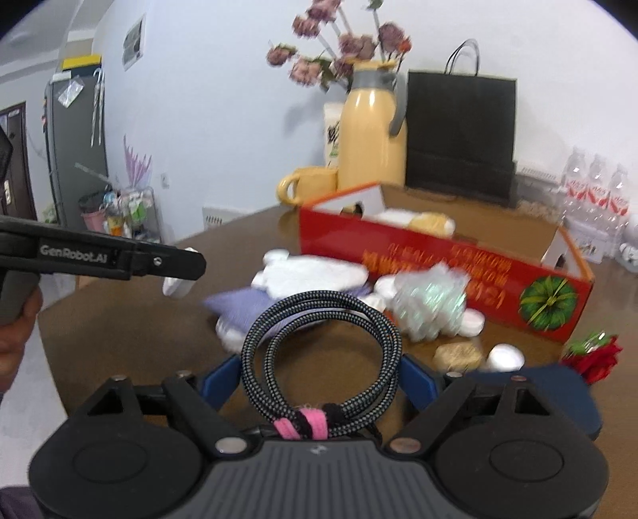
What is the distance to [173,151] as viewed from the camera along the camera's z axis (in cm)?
127.3

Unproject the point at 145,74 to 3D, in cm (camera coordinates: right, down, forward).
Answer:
(-103.5, -126.8, 118.6)

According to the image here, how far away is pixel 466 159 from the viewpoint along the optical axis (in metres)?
0.523

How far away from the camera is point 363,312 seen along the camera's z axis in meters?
0.151

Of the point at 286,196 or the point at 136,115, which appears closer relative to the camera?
the point at 286,196

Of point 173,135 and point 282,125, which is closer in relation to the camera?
point 282,125

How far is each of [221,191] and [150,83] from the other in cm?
94.5

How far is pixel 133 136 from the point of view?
1.492 metres

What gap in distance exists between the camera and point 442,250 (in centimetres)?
25.6

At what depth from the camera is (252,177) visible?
1.043 metres

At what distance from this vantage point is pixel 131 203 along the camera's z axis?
1.359 meters

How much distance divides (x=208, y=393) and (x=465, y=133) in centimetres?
63.8

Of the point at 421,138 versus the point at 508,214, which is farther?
the point at 421,138

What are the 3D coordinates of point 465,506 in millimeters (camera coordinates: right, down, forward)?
(25, 37, 36)

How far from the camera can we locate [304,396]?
0.187 metres

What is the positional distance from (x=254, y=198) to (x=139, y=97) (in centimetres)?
122.3

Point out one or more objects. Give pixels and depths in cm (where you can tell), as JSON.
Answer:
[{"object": "pink strap", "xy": [318, 424], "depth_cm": 10.2}, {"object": "coiled braided cable", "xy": [319, 354]}, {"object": "purple cloth", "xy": [240, 305], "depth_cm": 25.3}]

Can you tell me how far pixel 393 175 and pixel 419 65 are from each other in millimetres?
362
